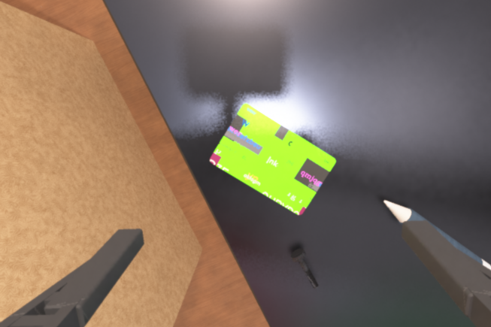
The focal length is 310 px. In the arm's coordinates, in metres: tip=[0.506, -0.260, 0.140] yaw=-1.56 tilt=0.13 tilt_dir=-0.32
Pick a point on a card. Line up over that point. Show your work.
Card: pixel (272, 159)
Going straight down, the gripper lands at: (264, 171)
Offset right in the picture: about 0.007 m
Offset up in the picture: about 0.010 m
Picture right, in the arm's axes = (cos(yaw), sin(yaw)) = (cos(-1.56), sin(-1.56)) = (0.011, -1.000)
Picture up, in the arm's axes = (-sin(yaw), cos(yaw)) = (1.000, 0.011)
Move = offset right * picture right + offset up * picture up = 0.007 * (0.011, -1.000) + 0.010 * (1.000, 0.011) = (0.010, -0.007) m
Target = tip + move = (0.506, -0.260) + (0.010, -0.007) = (0.516, -0.267) m
Length of the move = sqrt(0.010^2 + (-0.007)^2) = 0.012 m
Lined up before moving (within 0.02 m)? 0.012 < 0.02, so yes
